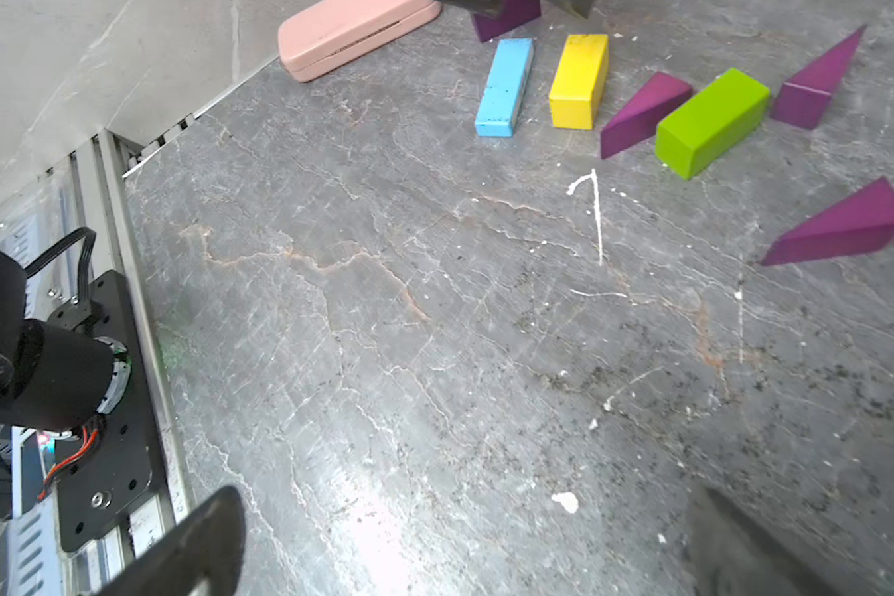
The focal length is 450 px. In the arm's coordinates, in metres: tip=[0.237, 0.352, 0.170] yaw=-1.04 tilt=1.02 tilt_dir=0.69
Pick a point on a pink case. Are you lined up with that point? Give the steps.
Pink case: at (356, 25)
Going straight down, the gripper lands at: (553, 525)
Offset right in the image ~ -0.148 m
Offset up in the image ~ 0.379 m
Image right, in the arm's axes = (cos(yaw), sin(yaw)) = (cos(-1.04), sin(-1.04)) = (0.506, -0.862)
Image up, in the arm's axes = (-sin(yaw), cos(yaw)) = (0.862, 0.506)
Move = offset right * image right + offset up * image up = -0.148 * (0.506, -0.862) + 0.379 * (0.862, 0.506) = (0.252, 0.319) m
Goal = tip + move = (0.237, 0.352) + (0.252, 0.319) = (0.489, 0.671) m
Distance to move = sqrt(0.252**2 + 0.319**2) = 0.407 m
Lined up (within 0.02 m)? 0.407 >= 0.02, so no
